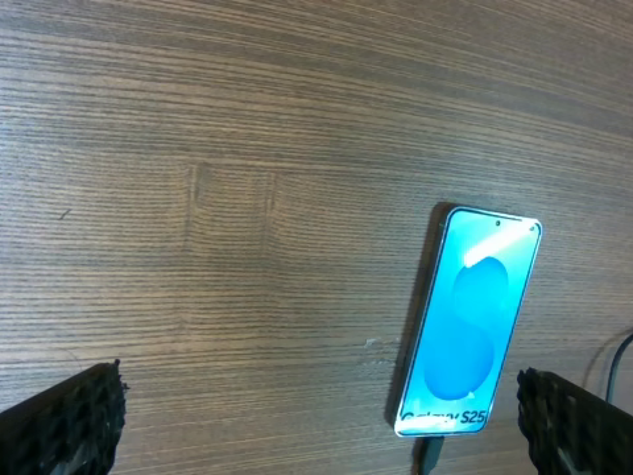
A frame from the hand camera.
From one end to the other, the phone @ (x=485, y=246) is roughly 14.5 centimeters.
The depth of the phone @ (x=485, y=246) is 25.1 centimeters.
